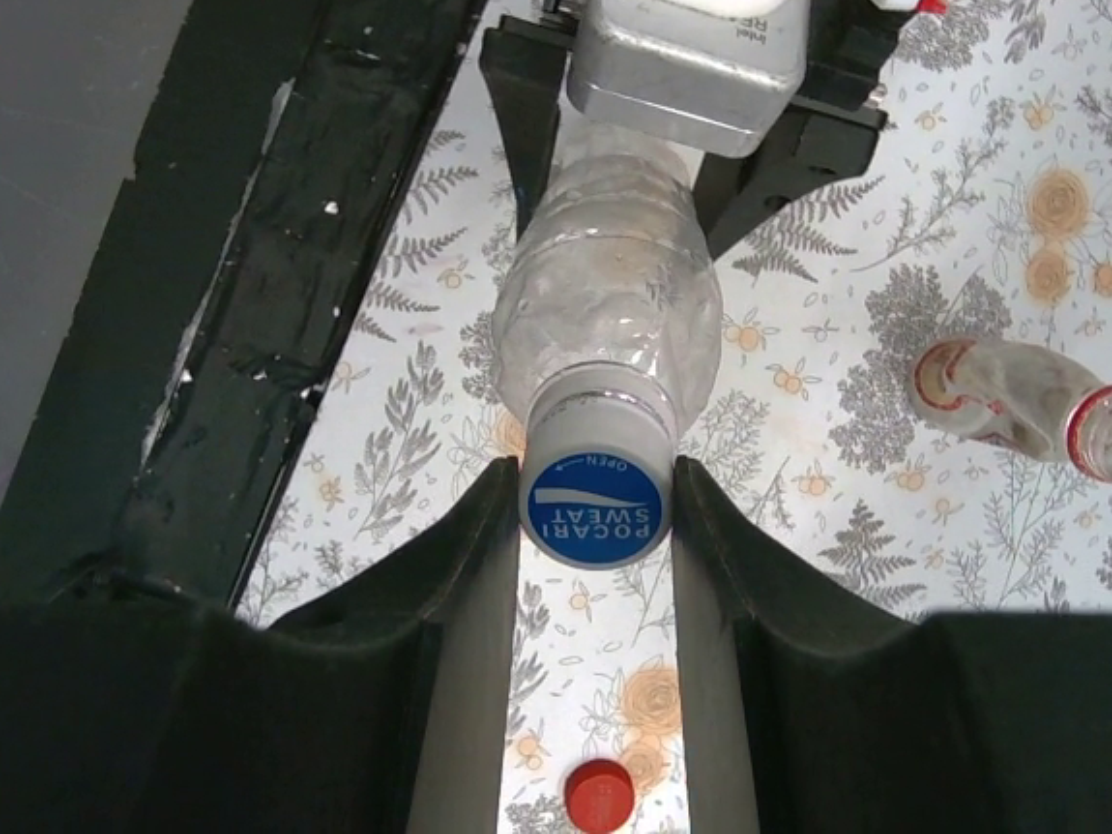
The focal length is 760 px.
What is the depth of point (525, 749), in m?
0.10
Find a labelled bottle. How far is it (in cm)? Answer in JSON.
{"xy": [608, 316], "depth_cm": 16.5}
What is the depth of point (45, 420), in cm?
37.6
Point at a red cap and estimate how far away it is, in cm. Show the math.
Pixel: (598, 794)
Edges: (565, 796), (633, 796)
Span in pixels = 633 - 565 = 68 px
True span: about 3.9 cm
Depth = focal length * true span / span in pixels = 760 * 3.9 / 68 = 43.6 cm
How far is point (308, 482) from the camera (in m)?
0.40
